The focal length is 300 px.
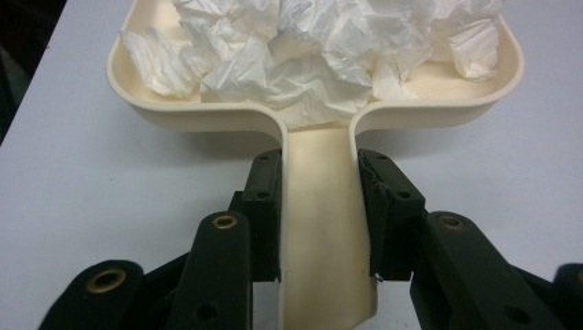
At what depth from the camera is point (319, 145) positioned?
0.375 feet

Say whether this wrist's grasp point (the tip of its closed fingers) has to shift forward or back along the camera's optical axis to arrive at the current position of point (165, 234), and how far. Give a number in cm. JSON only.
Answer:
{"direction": "forward", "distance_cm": 3.3}

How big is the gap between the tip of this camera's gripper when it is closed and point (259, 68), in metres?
0.050

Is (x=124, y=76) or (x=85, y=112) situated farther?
(x=85, y=112)

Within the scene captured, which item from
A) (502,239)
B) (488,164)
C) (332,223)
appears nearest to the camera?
(332,223)

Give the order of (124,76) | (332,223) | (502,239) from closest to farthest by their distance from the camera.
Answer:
(332,223)
(124,76)
(502,239)

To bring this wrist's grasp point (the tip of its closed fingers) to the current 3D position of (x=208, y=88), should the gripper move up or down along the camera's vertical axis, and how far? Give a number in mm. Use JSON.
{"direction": "up", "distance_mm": 37}

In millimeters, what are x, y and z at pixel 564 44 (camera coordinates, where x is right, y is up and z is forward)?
(220, 98, 240)

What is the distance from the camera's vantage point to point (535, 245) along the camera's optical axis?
0.469ft

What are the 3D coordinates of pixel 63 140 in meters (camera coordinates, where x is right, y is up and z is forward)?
(-0.139, 0.015, 0.181)

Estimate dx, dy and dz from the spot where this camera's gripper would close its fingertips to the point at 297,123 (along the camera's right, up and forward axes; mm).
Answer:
(-7, 24, 6)

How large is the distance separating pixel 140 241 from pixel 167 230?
0.013 m

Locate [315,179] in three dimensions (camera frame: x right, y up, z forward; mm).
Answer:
(8, -5, 104)

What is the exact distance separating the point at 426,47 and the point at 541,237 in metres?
0.108

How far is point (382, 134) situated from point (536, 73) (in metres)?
0.138

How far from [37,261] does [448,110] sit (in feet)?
0.621

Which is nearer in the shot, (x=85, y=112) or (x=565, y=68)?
(x=85, y=112)

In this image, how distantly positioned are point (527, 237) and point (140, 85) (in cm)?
19.5

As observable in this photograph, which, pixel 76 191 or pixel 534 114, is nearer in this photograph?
pixel 76 191

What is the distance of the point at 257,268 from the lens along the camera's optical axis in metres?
0.076

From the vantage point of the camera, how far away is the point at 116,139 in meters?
0.181

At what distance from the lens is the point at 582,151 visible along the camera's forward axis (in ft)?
0.576

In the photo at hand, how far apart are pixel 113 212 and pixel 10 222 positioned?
51 mm

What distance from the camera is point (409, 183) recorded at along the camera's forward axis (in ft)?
0.256

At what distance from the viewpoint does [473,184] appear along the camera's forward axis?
16.3 cm

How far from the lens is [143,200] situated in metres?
0.157

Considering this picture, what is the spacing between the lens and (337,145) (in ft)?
0.370
